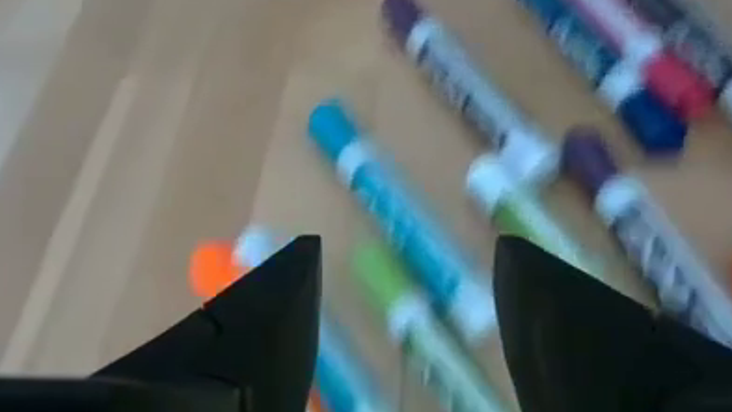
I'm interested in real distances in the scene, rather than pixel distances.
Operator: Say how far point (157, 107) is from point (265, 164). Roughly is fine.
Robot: approximately 7cm
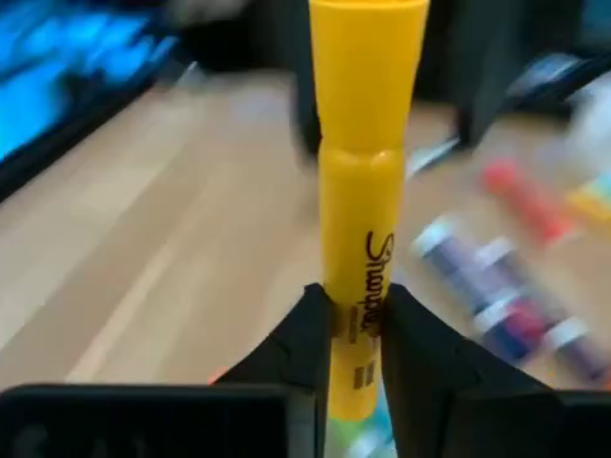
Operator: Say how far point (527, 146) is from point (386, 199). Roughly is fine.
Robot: approximately 51cm
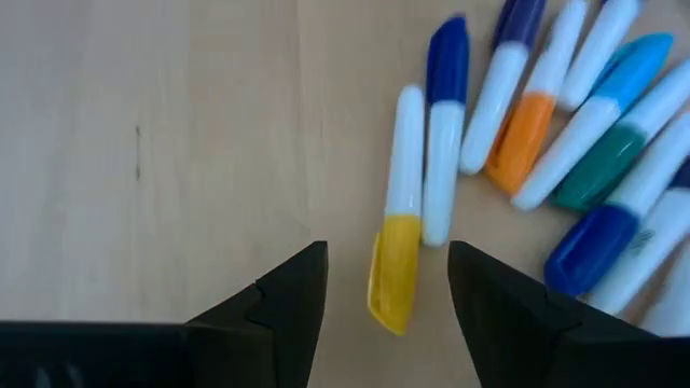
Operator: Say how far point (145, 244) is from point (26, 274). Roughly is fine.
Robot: approximately 4cm
